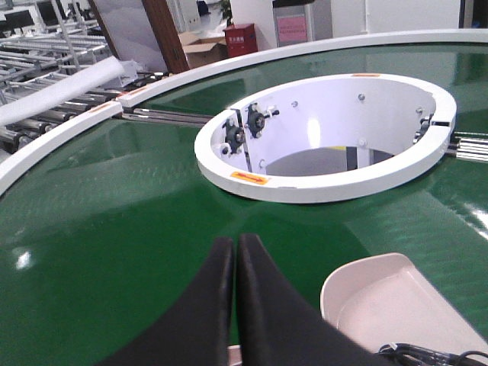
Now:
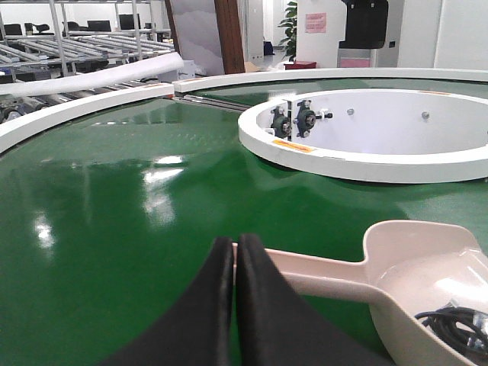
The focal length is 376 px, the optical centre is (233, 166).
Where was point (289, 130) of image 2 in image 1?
[243, 139]
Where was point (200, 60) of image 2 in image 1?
[139, 56]
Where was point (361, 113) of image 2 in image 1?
[305, 104]
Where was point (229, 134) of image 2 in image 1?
[188, 161]
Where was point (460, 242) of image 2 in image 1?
[399, 265]
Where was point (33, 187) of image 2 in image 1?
[18, 271]
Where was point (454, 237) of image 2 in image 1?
[391, 263]
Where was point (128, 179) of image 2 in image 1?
[107, 241]
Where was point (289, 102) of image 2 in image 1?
[237, 111]
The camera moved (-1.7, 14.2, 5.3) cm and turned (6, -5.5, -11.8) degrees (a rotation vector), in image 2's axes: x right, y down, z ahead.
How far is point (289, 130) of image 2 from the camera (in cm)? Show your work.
Same point in image 1: (243, 139)
Lens distortion: small
With the camera's turn undone = (243, 139) rotated by (-6, 5.5, 11.8) degrees = (280, 184)
Parallax in y = 184 − 130 = 54 px
Pixels from centre = 184 − 166 = 18 px
Depth = (focal length × move down − pixels from centre × move ahead) / parallax = (376 × 14.2 − 18 × 5.3) / 54 = (5339.2 − 95.4) / 54 = 5243.8 / 54 = 97.1 cm
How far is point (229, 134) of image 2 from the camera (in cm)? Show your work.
Same point in image 1: (188, 161)
Lens distortion: small
With the camera's turn undone = (188, 161) rotated by (-6, 5.5, 11.8) degrees = (222, 195)
Parallax in y = 195 − 134 = 61 px
Pixels from centre = 195 − 166 = 29 px
Depth = (focal length × move down − pixels from centre × move ahead) / parallax = (376 × 14.2 − 29 × 5.3) / 61 = (5339.2 − 153.7) / 61 = 5185.5 / 61 = 85.0 cm
